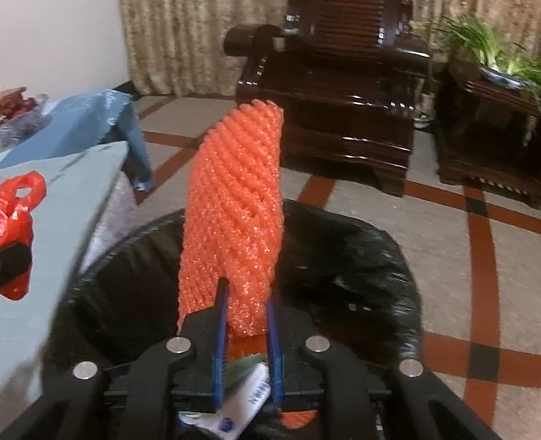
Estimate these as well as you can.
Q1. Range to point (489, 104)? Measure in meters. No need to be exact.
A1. 1.03 m

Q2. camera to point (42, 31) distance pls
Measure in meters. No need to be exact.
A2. 1.37 m

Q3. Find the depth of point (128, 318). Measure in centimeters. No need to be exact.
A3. 32 cm

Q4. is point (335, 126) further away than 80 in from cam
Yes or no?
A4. no

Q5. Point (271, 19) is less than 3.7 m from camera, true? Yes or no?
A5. yes

